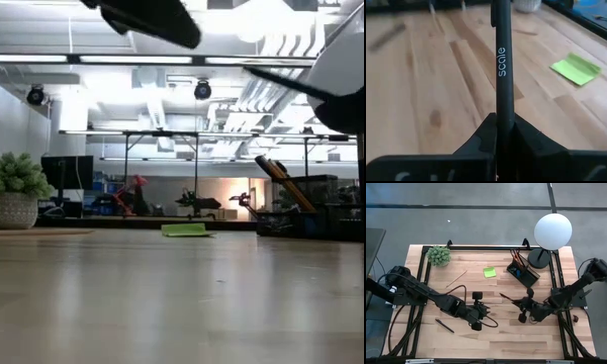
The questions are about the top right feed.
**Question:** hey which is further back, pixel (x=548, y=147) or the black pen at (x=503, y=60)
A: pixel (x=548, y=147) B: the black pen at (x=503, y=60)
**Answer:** B: the black pen at (x=503, y=60)

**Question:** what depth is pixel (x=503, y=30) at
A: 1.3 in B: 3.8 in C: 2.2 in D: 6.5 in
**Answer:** B: 3.8 in

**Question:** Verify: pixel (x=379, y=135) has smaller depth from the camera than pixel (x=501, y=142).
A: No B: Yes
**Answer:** A: No

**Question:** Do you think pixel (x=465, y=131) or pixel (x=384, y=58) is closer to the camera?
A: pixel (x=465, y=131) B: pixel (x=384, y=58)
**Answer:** A: pixel (x=465, y=131)

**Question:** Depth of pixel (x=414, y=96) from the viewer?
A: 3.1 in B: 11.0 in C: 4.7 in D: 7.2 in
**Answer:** B: 11.0 in

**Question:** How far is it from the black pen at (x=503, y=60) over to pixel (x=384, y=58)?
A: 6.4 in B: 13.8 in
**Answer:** B: 13.8 in

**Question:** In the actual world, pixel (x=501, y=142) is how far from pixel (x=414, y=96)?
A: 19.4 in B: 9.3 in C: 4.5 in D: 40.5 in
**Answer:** B: 9.3 in

